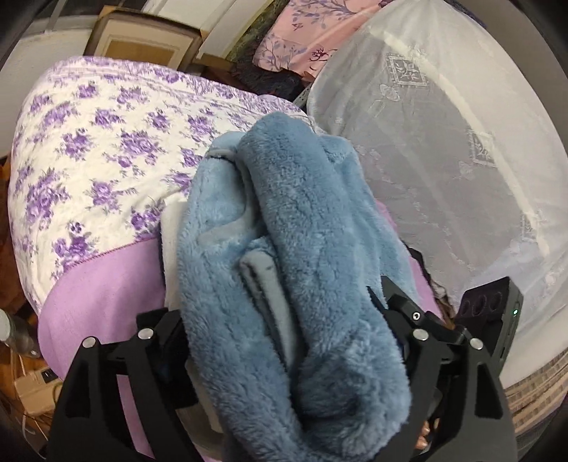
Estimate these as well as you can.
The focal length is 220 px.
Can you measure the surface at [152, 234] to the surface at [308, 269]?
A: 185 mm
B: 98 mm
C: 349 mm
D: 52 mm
A: 185 mm
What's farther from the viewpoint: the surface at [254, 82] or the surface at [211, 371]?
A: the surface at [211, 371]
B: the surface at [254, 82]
B: the surface at [254, 82]
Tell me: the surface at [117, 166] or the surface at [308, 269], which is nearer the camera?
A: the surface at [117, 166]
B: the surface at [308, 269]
B: the surface at [308, 269]
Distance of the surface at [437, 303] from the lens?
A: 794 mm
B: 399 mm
A: 794 mm
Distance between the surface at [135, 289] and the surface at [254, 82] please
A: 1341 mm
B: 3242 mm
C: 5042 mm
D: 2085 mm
A: 1341 mm
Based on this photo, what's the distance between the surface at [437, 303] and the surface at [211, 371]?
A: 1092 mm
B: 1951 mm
A: 1092 mm
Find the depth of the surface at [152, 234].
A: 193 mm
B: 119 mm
A: 193 mm
